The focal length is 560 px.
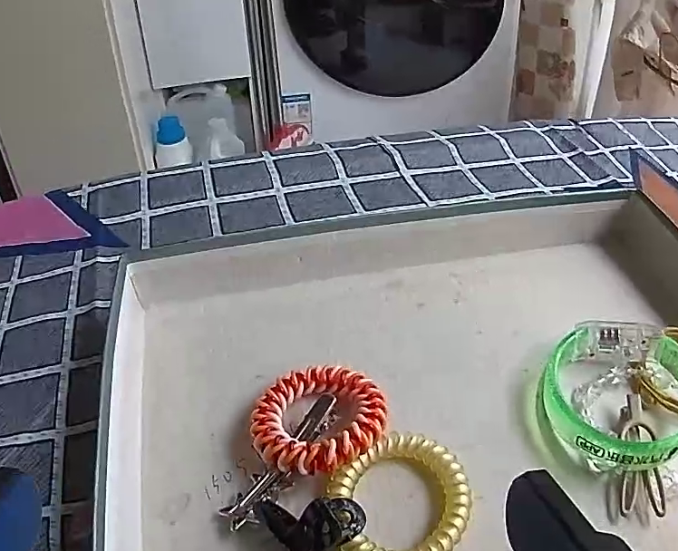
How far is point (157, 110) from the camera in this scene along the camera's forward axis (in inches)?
45.32

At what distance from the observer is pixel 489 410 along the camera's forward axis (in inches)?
8.76

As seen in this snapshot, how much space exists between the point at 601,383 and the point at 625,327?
0.095 ft

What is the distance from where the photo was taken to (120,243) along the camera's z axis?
315mm

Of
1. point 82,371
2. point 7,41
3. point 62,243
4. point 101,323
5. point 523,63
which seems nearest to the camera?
point 82,371

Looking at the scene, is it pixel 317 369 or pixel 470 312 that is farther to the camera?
pixel 470 312

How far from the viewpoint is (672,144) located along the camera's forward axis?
418 mm

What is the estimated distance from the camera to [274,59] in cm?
102.7

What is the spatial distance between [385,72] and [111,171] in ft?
2.08

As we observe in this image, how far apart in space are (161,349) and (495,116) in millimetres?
1263

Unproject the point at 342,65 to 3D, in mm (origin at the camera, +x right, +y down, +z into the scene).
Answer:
(15, -463, 1178)

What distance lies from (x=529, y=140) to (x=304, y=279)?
0.23m

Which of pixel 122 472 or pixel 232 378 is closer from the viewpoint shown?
pixel 122 472

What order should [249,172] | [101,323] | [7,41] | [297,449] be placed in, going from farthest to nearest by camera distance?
[7,41]
[249,172]
[101,323]
[297,449]

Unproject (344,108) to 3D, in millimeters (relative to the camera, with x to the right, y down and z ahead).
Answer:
(19, -384, 1249)

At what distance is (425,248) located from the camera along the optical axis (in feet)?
0.94

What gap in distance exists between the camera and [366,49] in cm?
116.2

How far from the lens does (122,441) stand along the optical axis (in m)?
0.20

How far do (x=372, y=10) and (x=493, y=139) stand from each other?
84.9cm

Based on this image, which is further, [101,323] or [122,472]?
[101,323]

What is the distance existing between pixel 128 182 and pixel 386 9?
942mm

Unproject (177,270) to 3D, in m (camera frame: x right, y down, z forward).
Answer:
(-0.077, -0.003, 0.261)

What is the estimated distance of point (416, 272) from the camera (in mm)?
288
